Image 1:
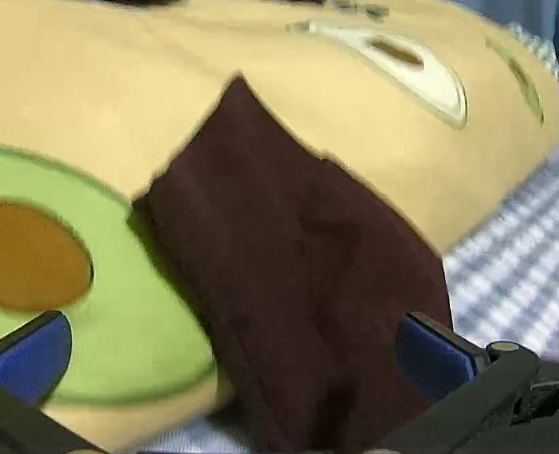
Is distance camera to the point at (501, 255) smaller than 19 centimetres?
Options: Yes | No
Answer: No
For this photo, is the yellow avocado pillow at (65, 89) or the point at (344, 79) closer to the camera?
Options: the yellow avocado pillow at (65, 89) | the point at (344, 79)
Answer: the yellow avocado pillow at (65, 89)
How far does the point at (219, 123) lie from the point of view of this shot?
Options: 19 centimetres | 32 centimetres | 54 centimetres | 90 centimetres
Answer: 19 centimetres
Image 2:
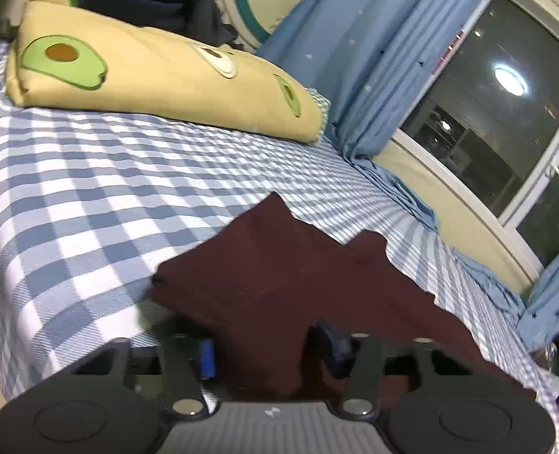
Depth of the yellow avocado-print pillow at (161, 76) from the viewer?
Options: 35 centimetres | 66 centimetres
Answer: 35 centimetres
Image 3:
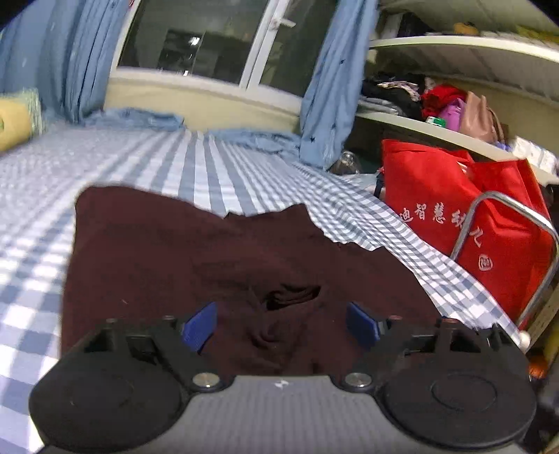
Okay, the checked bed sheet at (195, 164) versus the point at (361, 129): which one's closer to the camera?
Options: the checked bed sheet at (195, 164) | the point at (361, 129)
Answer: the checked bed sheet at (195, 164)
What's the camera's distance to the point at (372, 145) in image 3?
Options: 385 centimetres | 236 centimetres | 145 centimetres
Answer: 145 centimetres
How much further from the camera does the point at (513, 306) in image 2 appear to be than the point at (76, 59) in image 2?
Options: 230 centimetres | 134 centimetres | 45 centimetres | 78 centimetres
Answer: 78 centimetres
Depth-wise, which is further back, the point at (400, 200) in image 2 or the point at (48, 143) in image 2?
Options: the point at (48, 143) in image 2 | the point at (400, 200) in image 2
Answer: the point at (400, 200) in image 2
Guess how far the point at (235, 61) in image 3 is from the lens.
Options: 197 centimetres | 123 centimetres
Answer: 123 centimetres
